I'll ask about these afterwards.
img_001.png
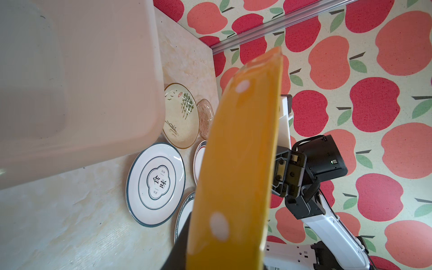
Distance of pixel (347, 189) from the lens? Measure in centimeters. Approximately 62.8cm.
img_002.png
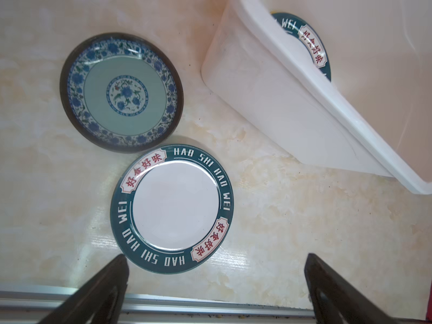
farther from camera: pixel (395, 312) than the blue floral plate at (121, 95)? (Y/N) Y
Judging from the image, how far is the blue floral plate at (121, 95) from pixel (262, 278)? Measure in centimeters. About 38.0cm.
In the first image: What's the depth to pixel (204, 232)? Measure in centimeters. Roughly 5.6cm.
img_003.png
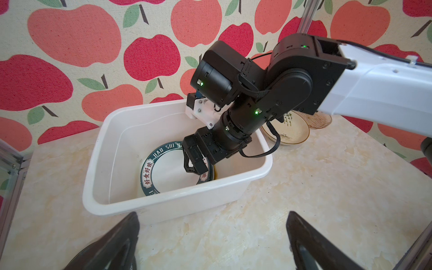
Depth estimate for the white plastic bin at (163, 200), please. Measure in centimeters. 23.5cm or so.
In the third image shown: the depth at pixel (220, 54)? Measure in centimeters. Somewhere near 18.4cm.
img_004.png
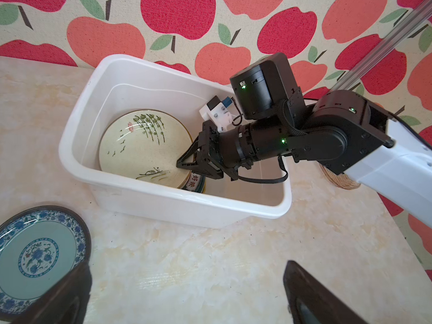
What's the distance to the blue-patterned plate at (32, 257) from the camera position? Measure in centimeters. The depth is 27.9cm.
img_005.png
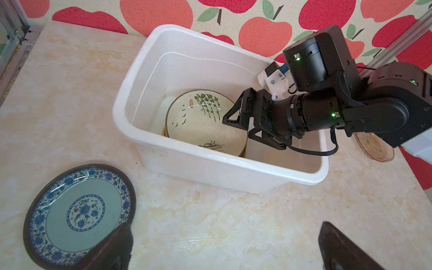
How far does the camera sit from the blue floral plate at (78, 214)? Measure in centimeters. I'd estimate 34.3cm.
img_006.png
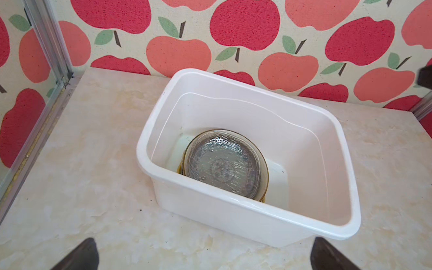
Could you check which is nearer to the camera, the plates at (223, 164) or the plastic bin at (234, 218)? The nearer one is the plastic bin.
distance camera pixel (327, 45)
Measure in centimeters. About 63.7cm from the camera.
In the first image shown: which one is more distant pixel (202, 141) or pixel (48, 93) Pixel (202, 141), I'd say.
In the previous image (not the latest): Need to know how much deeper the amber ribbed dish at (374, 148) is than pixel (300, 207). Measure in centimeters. 16.0cm behind.
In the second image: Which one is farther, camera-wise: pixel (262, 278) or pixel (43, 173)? Farther: pixel (262, 278)
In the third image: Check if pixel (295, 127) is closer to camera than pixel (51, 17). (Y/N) N
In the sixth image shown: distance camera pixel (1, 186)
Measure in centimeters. Looks like 44.3cm.
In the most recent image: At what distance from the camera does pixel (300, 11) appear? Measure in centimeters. Maybe 56.1cm.
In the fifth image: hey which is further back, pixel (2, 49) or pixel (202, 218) I'd go with pixel (2, 49).
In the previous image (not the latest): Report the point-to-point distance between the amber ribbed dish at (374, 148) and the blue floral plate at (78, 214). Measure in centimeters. That's roughly 81.1cm.
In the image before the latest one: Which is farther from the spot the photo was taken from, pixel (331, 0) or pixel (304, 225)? The farther one is pixel (331, 0).
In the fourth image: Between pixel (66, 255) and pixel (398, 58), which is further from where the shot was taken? Looks like pixel (398, 58).
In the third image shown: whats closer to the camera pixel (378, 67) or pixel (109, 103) Pixel (378, 67) is nearer the lens.
